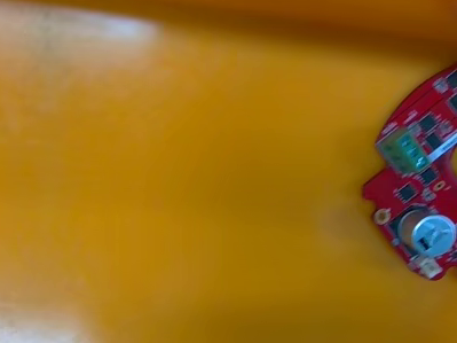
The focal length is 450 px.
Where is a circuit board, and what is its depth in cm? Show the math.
Location: (418, 200)
Edges: (428, 80), (428, 278)
Apparent size = 278 - 80 = 198 px
True size: about 7.8 cm
Depth = focal length * true size / apparent size = 450 * 7.8 / 198 = 17.7 cm
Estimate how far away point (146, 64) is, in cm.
16.6
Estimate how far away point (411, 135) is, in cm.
17.2
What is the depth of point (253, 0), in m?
0.14
